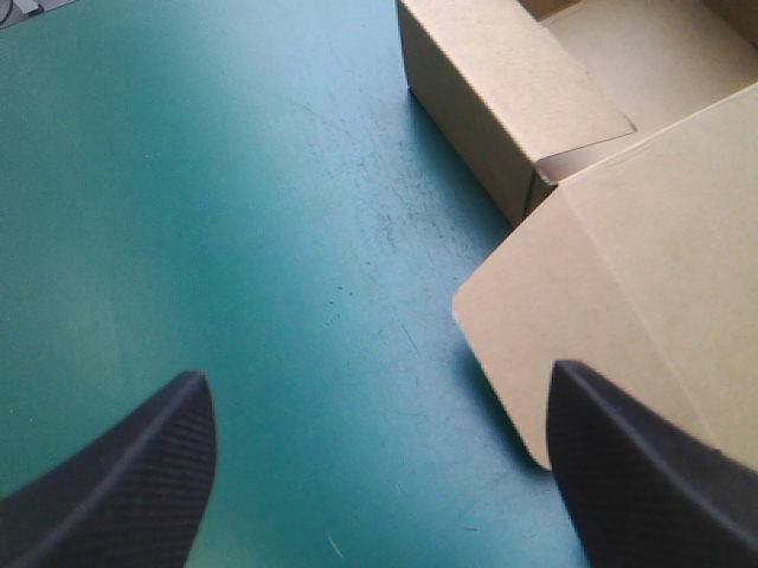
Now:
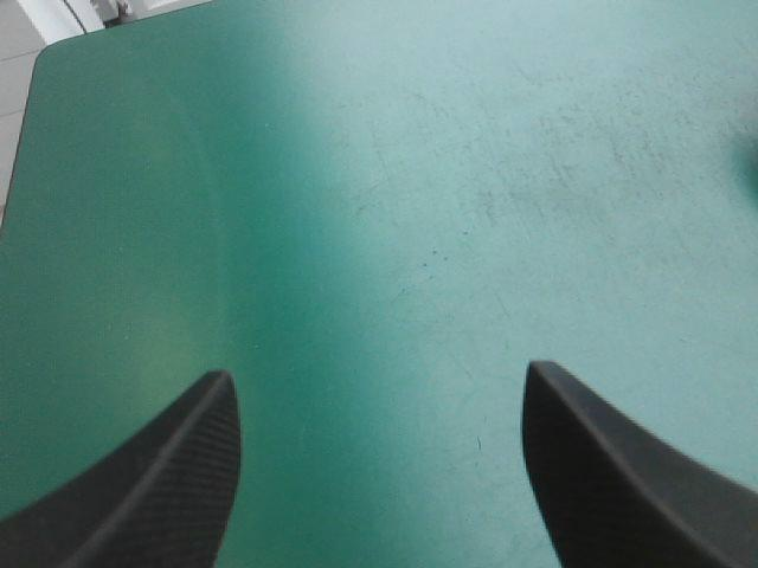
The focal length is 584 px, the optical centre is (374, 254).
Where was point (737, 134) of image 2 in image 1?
hidden
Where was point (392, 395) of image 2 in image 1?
[313, 448]
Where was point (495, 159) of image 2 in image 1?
[390, 176]
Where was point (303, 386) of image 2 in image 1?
[224, 450]
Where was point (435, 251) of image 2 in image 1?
[340, 287]
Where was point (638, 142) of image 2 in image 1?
hidden
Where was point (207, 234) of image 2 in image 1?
[102, 293]
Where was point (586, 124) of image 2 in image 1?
hidden
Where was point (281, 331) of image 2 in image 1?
hidden
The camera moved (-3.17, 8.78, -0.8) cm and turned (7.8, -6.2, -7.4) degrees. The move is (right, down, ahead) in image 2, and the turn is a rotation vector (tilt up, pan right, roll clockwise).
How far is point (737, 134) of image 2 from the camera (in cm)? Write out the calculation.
Match in image 1: hidden, so can't triangulate
Depth by eye ~ 47.9 cm
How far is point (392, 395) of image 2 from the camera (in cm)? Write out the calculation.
Match in image 1: (313, 448)
Lens distortion: small
With the camera's turn undone = (313, 448) rotated by (-7.8, 6.2, 7.4) degrees = (344, 533)
Shift in y = 533 - 395 = 138 px
Pixels from centre = 533 - 254 = 279 px
Depth = (focal length * move down - pixels from centre * move ahead) / shift = (584 * 8.78 - 279 * (-0.8)) / 138 = (5127.52 - (-223.2)) / 138 = 5350.72 / 138 = 38.8 cm
